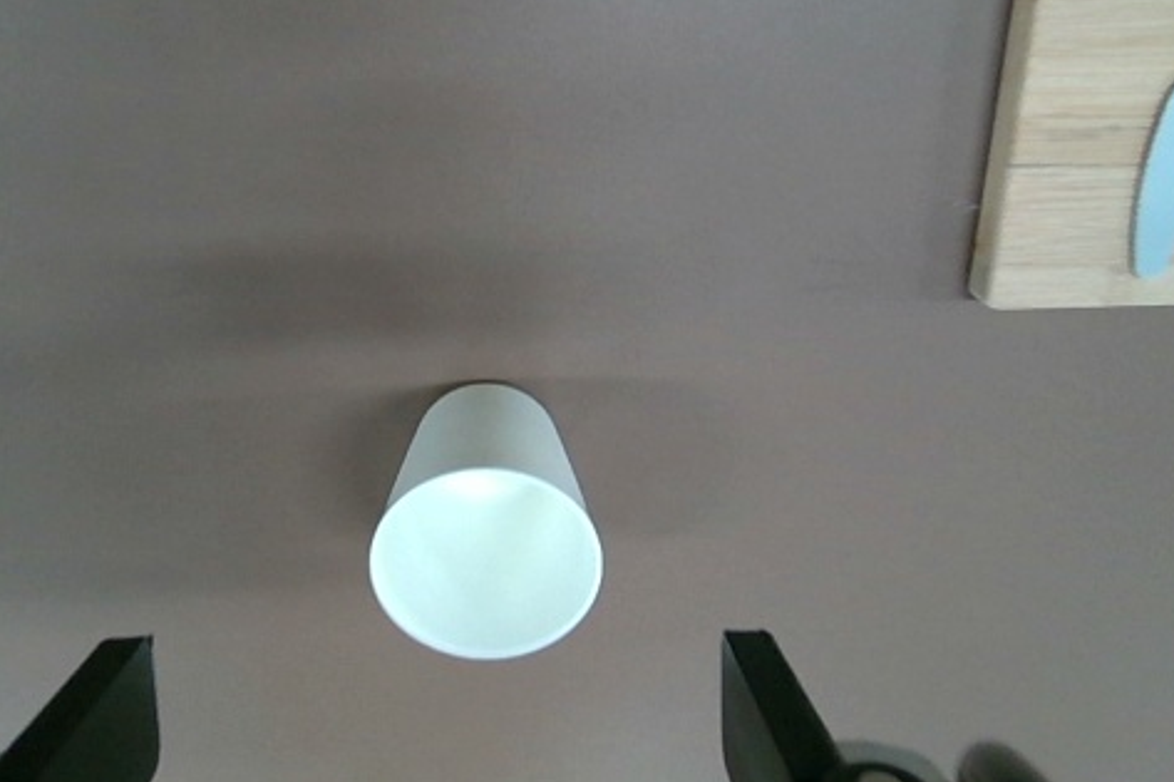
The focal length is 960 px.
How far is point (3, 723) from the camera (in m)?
0.43
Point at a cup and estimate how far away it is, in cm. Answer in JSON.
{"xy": [487, 544], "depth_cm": 35.9}
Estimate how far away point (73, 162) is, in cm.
33.7
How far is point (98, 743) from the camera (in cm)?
12.8
